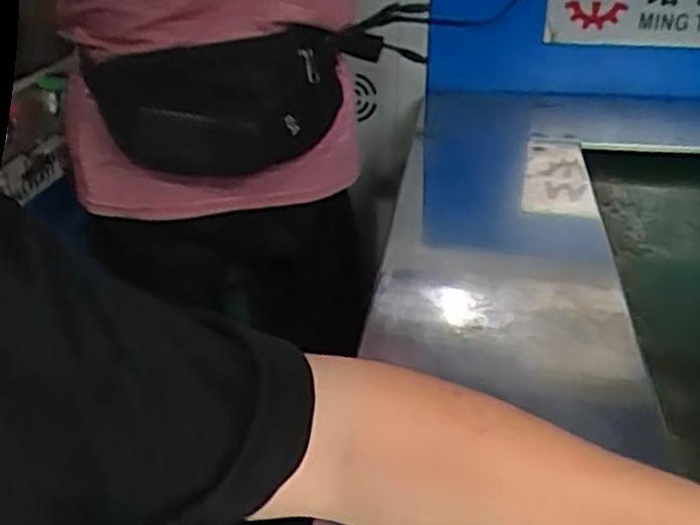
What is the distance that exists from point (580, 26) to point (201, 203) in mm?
711

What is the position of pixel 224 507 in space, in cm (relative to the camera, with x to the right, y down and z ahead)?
(-6.0, 11.8, 35.2)

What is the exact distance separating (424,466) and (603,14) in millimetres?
976

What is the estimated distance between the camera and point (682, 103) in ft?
4.018

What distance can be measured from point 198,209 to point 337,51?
0.776 feet

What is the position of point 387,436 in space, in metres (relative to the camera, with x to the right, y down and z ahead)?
(0.019, 0.088, 0.369)

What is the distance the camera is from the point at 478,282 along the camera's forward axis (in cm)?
143.6

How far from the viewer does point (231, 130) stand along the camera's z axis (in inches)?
28.93

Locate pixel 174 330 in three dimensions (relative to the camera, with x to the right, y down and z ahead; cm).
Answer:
(-7.8, 3.0, 32.6)

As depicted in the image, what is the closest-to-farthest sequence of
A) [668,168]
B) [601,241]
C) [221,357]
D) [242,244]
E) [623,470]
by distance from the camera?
[221,357], [623,470], [242,244], [668,168], [601,241]

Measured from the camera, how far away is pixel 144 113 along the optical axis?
0.727 metres

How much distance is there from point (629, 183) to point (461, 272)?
42.3 centimetres

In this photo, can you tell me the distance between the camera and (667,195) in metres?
1.069

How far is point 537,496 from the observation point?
1.203 ft

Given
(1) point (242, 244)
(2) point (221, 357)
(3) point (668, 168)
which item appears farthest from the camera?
(3) point (668, 168)

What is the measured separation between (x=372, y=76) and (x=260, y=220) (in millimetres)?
443

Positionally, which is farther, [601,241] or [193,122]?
[601,241]

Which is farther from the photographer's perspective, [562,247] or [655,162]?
[562,247]

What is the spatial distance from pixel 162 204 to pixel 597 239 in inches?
29.98

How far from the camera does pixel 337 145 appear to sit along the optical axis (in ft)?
2.948

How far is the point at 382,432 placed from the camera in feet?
1.212

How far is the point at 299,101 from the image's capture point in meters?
0.741

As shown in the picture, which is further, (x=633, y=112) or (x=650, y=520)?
(x=633, y=112)
